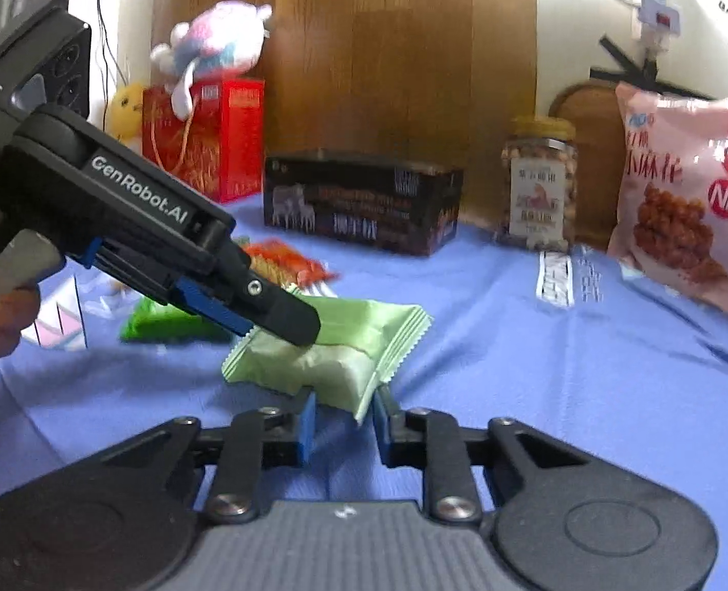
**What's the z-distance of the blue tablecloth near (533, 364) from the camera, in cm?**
20.1 centimeters

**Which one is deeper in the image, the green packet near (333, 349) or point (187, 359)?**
Point (187, 359)

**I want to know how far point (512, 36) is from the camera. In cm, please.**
38.3 centimeters

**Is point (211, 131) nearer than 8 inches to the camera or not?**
No

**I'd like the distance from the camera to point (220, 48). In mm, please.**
429 millimeters

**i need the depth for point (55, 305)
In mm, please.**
226 millimeters

